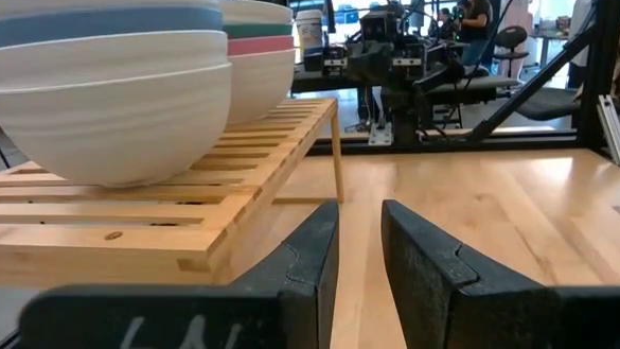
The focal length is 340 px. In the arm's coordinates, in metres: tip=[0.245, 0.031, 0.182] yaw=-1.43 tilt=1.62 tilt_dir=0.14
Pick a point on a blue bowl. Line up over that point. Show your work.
Blue bowl: pixel (105, 24)
Where the gripper would land: below the image
Gap right in the image: about -0.116 m
Gap up in the image: about 0.082 m
Image right, in the arm's axes = (cos(yaw), sin(yaw)) = (cos(-1.43), sin(-1.43)) = (0.140, -0.990)
Image up, in the arm's axes = (-sin(yaw), cos(yaw)) = (0.990, 0.140)
Move = gap right * image right + gap up * image up = -0.116 * (0.140, -0.990) + 0.082 * (0.990, 0.140) = (0.065, 0.126) m
New position = tip + move = (0.245, 0.031) + (0.065, 0.126) = (0.310, 0.157) m
Distance to move = sqrt(0.065^2 + 0.126^2) = 0.142 m
Lined up already (within 0.02 m)? 0.142 >= 0.02, so no
